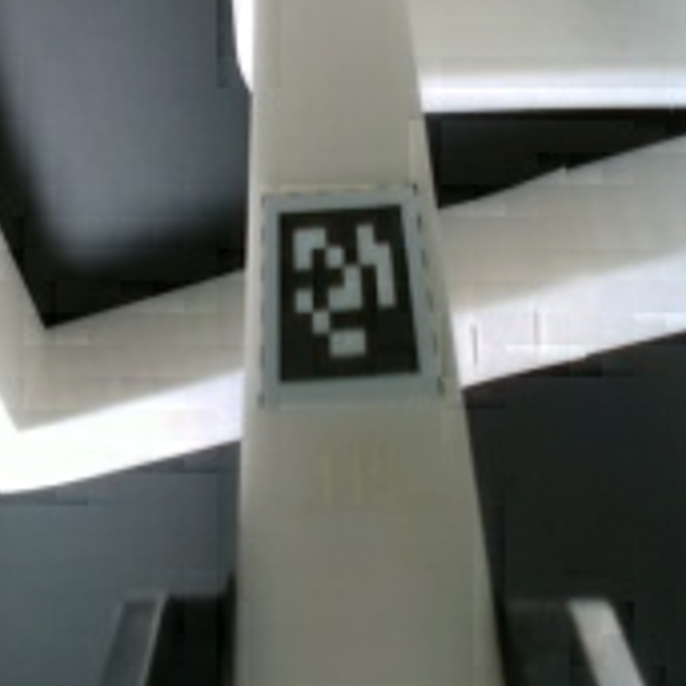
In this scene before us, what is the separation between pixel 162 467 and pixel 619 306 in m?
0.20

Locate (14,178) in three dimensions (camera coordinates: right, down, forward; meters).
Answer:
(-0.118, -0.033, 0.222)

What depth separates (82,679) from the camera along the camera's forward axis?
0.38m

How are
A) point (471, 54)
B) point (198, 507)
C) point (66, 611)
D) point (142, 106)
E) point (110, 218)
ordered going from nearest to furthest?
point (471, 54)
point (142, 106)
point (110, 218)
point (198, 507)
point (66, 611)

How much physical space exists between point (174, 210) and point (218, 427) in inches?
1.88

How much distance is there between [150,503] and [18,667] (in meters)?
0.14

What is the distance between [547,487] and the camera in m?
0.30

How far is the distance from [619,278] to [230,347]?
0.13m

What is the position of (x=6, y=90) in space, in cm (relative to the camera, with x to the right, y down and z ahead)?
(-11.3, -4.8, 20.7)

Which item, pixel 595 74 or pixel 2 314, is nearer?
pixel 595 74

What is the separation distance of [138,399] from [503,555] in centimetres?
18.5

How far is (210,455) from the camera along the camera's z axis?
29.0 cm

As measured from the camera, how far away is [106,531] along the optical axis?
0.32 metres

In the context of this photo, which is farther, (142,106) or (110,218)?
(110,218)

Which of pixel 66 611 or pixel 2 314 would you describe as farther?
pixel 66 611

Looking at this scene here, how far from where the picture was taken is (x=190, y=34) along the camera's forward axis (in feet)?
0.65

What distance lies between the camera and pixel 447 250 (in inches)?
8.69

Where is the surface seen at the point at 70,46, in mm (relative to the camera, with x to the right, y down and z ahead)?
(-88, -54, 201)

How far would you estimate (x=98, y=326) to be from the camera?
0.25 metres

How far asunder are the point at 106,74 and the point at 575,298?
0.517 ft

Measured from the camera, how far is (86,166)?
22.0 centimetres

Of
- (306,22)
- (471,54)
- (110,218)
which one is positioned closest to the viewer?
(306,22)

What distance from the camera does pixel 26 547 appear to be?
0.32m
